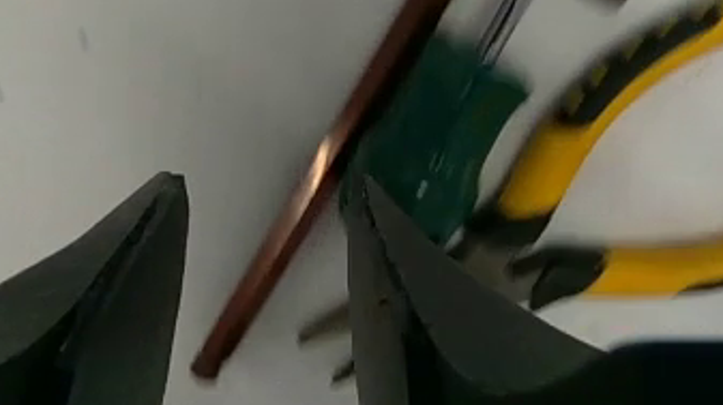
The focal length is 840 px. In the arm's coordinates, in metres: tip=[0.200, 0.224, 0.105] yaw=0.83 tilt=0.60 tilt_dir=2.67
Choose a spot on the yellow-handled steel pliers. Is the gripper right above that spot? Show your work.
Yellow-handled steel pliers: at (498, 247)
Spot straight below the gripper: (338, 59)
Gap right in the picture ≈ 0.047 m
Gap up in the picture ≈ -0.049 m
Picture right, in the arm's axes = (cos(yaw), sin(yaw)) = (cos(0.83), sin(0.83)) = (0.675, 0.738)
Picture up, in the arm's axes = (-sin(yaw), cos(yaw)) = (-0.738, 0.675)
Move = gap right * picture right + gap up * picture up = 0.047 * (0.675, 0.738) + (-0.049) * (-0.738, 0.675) = (0.068, 0.002) m
Goal = tip + move = (0.200, 0.224) + (0.068, 0.002) = (0.268, 0.226) m
Length of the move = sqrt(0.068^2 + 0.002^2) = 0.068 m
Lined up (within 0.02 m)? 0.068 >= 0.02, so no
